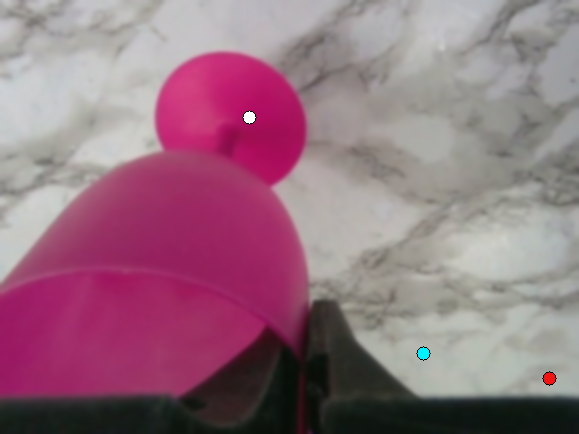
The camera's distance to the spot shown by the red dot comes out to 34.3 cm.
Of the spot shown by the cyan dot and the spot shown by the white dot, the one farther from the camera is the spot shown by the cyan dot.
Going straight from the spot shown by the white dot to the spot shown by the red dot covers 28.6 cm.
